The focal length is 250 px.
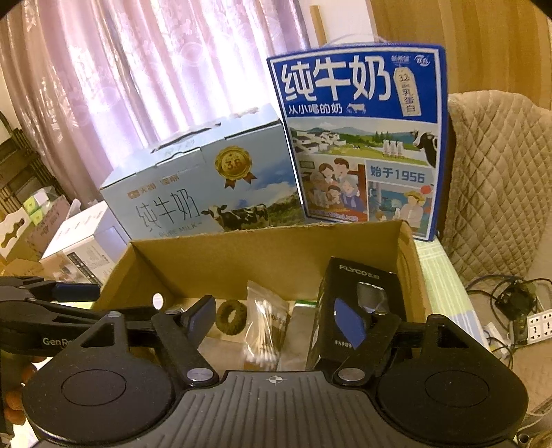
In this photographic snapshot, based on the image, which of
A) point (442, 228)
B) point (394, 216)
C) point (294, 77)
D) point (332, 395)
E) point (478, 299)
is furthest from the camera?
point (478, 299)

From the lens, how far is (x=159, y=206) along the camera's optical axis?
1.092 feet

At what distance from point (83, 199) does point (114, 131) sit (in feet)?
1.880

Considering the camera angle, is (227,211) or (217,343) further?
(227,211)

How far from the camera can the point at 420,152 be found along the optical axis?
262 millimetres

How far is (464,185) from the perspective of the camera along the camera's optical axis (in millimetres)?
368

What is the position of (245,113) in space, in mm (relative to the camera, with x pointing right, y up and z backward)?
(-44, 182, -344)

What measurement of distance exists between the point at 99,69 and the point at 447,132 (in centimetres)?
145.6

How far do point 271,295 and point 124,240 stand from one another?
0.337 metres

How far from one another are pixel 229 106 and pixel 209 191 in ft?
3.217

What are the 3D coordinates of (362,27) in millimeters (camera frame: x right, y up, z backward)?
(144, 352, -303)

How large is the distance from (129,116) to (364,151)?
1.267m

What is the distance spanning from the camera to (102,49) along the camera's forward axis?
788 mm

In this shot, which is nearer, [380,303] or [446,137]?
[380,303]

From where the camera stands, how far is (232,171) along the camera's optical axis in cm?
31.6

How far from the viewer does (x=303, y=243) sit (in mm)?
256

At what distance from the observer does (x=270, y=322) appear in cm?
27.5

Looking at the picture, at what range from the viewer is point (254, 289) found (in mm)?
286

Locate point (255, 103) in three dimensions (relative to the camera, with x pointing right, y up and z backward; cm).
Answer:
(-9.7, 63.3, -109.2)

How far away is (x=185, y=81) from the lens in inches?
39.29

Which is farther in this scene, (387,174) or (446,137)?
(387,174)

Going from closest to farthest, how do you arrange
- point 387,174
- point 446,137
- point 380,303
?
point 380,303 → point 446,137 → point 387,174

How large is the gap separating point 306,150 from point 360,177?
8.7 cm
